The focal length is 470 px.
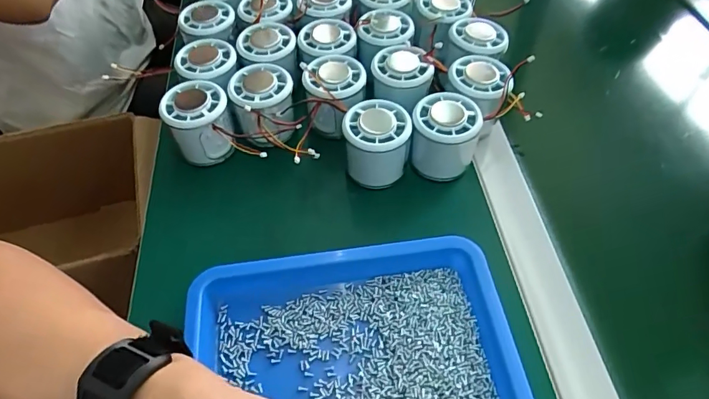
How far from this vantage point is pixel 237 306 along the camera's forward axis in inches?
13.78

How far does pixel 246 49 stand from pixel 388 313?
0.919 feet

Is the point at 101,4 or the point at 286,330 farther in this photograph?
the point at 101,4

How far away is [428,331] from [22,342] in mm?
245

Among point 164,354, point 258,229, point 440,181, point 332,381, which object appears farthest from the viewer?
point 258,229

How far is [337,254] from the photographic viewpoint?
13.83 inches

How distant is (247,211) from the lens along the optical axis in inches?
18.32

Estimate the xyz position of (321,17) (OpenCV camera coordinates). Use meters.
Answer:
(-0.033, -0.183, 0.469)

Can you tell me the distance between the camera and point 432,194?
1.404 ft

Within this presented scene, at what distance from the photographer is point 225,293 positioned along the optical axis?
1.137 feet

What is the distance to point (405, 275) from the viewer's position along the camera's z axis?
0.36m

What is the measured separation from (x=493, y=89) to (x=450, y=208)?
114 millimetres

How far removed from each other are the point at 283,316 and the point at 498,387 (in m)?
0.16

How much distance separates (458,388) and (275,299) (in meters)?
0.14

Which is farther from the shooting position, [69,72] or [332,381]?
[69,72]

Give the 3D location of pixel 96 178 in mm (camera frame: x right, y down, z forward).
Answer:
(-357, -29, 647)

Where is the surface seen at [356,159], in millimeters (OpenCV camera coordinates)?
(2, -33, 392)

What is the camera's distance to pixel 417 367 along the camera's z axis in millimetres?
318

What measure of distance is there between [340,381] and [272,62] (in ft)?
0.94

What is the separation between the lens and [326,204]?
0.44 metres

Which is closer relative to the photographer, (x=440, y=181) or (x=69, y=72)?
(x=440, y=181)

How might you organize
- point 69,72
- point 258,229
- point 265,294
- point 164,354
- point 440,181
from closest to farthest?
point 164,354 < point 265,294 < point 440,181 < point 258,229 < point 69,72

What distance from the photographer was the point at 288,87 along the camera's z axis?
16.38 inches
